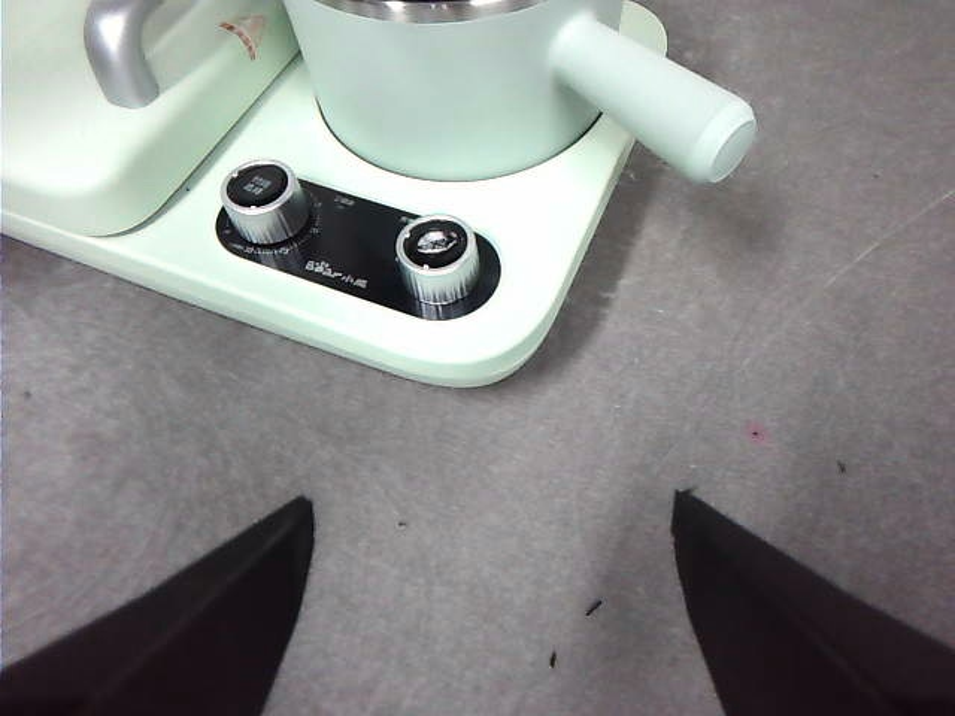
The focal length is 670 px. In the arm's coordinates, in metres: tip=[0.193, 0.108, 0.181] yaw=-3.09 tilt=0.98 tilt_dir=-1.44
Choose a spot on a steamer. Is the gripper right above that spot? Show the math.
Steamer: pixel (431, 90)
Going straight down, the gripper lands at: (537, 678)
Gap right in the image ≈ -0.032 m
Gap up in the image ≈ 0.200 m
Image right, in the arm's axes = (cos(yaw), sin(yaw)) = (cos(-3.09), sin(-3.09)) = (-0.999, -0.052)
Image up, in the arm's axes = (-sin(yaw), cos(yaw)) = (0.052, -0.999)
Move = gap right × image right + gap up × image up = -0.032 × (-0.999, -0.052) + 0.200 × (0.052, -0.999) = (0.042, -0.198) m
Target = tip + move = (0.193, 0.108) + (0.042, -0.198) = (0.235, -0.090) m
Distance to move = √(0.042² + (-0.198)²) = 0.202 m
Lined up (within 0.02 m)? 0.202 ≥ 0.02, so no
